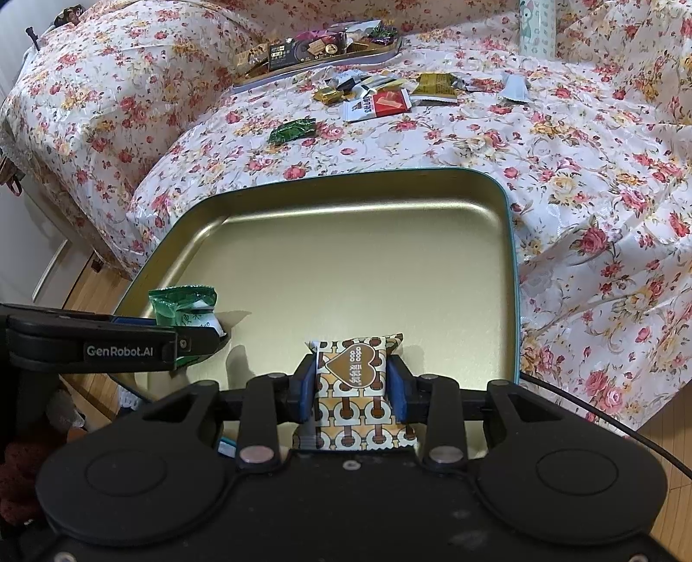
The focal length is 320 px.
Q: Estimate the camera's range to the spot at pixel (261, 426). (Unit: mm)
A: It's roughly 65 mm from the lens.
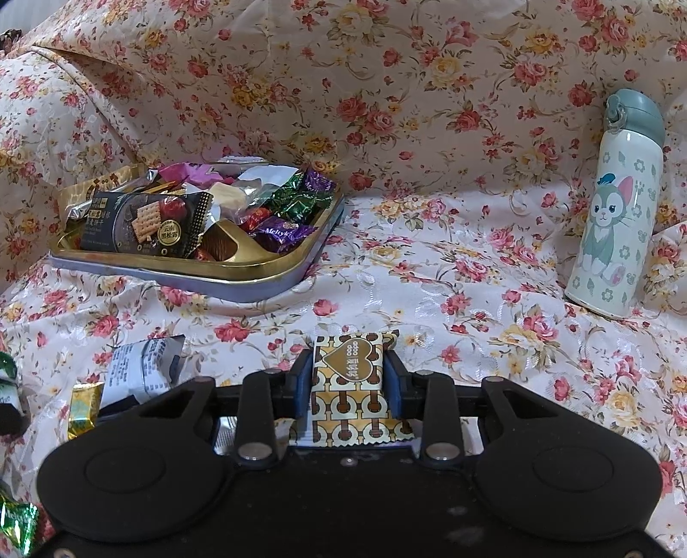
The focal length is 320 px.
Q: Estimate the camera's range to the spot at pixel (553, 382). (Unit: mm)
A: It's roughly 153 mm from the lens.
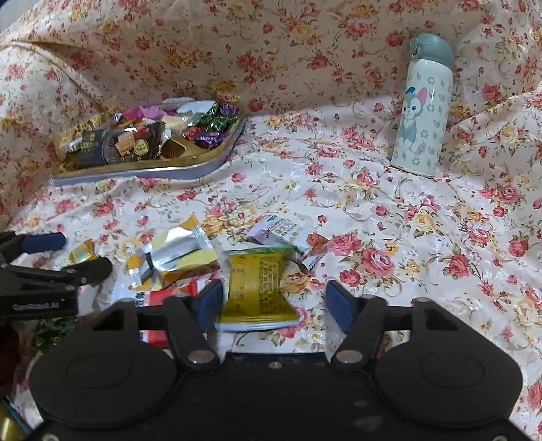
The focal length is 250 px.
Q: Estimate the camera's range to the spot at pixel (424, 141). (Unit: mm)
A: It's roughly 261 mm from the lens.
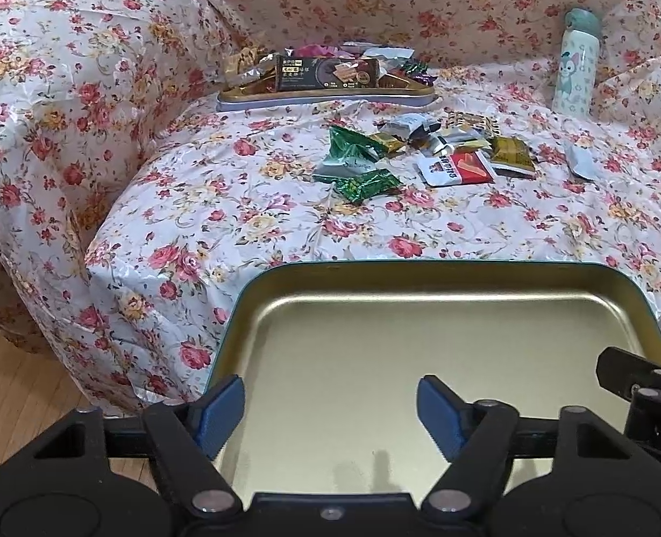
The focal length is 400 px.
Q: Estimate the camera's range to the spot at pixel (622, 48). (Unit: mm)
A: It's roughly 458 mm from the lens.
